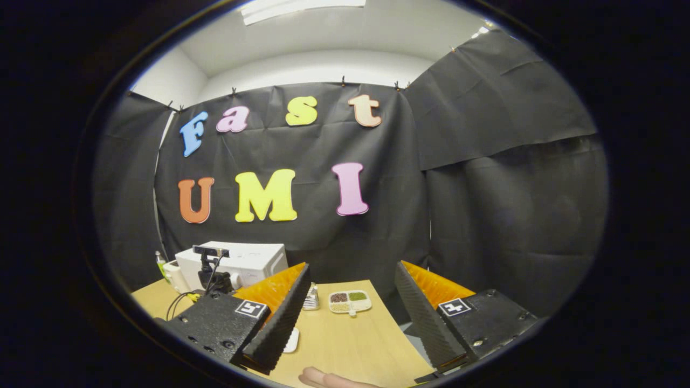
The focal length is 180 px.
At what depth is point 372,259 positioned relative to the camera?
905 millimetres

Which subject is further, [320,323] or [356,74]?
[356,74]

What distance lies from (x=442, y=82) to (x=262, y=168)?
1.126 metres

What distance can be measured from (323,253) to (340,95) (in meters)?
1.095

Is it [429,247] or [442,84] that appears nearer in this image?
[442,84]

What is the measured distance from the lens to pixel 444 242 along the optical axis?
0.800 meters

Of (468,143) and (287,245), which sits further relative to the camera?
(287,245)

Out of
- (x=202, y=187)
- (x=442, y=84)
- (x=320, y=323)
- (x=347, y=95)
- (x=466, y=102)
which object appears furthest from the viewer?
(x=347, y=95)

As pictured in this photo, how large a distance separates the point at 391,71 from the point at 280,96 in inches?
35.55

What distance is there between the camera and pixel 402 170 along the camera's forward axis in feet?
3.091

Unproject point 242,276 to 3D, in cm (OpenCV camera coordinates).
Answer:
(-32.7, 28.3, 42.1)

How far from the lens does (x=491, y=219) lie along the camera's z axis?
515 millimetres

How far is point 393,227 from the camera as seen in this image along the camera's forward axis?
0.932 m

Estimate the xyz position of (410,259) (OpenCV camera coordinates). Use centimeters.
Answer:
(38.6, 42.1, 92.7)

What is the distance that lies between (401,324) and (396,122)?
5.118ft

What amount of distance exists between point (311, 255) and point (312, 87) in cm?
117.7

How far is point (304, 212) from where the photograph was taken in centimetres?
86.6

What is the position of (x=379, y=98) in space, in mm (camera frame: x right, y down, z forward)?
(226, -753, 967)

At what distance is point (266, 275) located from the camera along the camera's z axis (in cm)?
45.1

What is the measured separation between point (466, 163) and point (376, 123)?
0.582 metres

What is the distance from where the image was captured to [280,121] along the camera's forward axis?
34.72 inches

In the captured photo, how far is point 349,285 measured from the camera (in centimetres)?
73.3

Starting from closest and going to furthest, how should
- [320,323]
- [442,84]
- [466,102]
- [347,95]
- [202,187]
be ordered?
[320,323] < [466,102] < [442,84] < [202,187] < [347,95]
